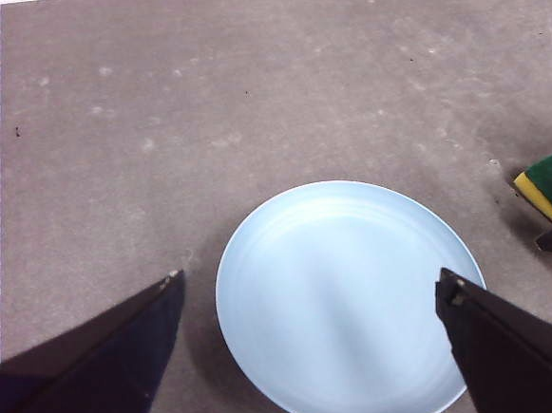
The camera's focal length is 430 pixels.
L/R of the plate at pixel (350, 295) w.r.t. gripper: Right
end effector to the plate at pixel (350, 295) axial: 17.2 cm
